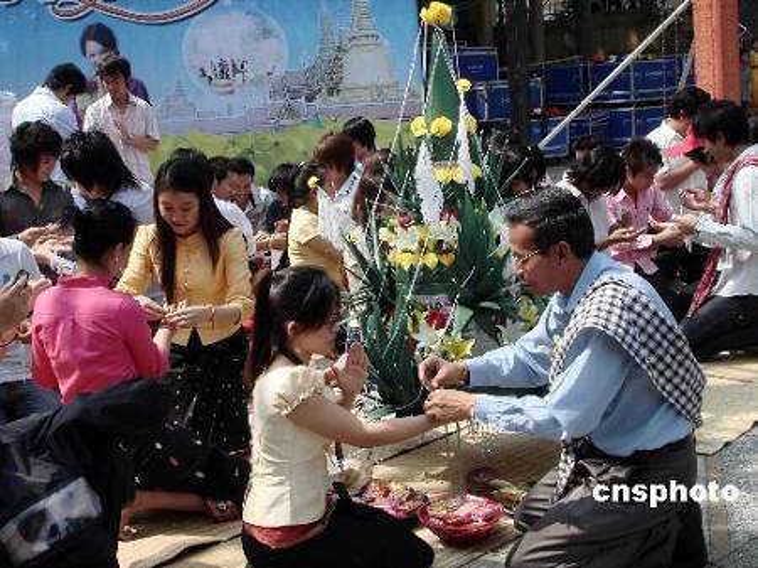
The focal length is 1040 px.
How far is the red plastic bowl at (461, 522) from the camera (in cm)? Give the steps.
Edge pixels: (424, 526), (504, 508)
Actual size: about 29.7 cm
Apparent size = sqrt((504 - 424)^2 + (526 - 508)^2) = 82 px
Distance from the camera = focal length * actual size / apparent size = 1040 * 29.7 / 82 = 376.7 cm
